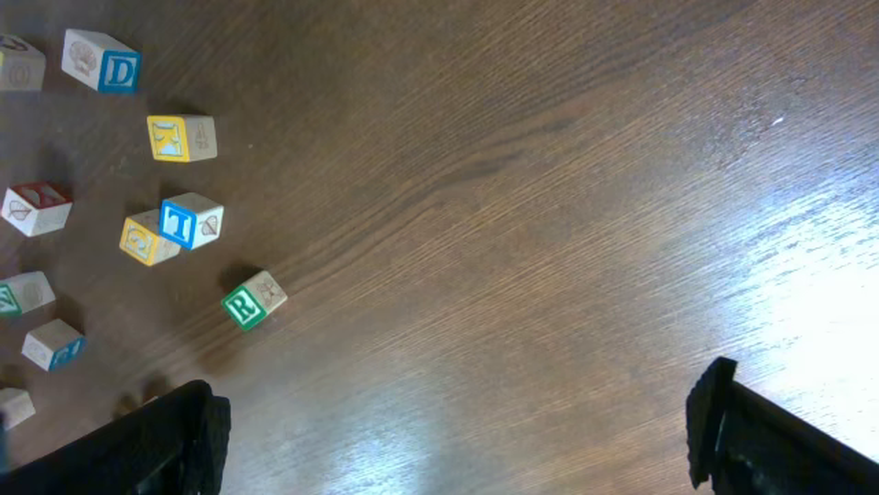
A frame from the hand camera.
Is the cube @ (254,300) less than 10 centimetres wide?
Yes
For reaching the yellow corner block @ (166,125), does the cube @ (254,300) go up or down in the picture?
Up
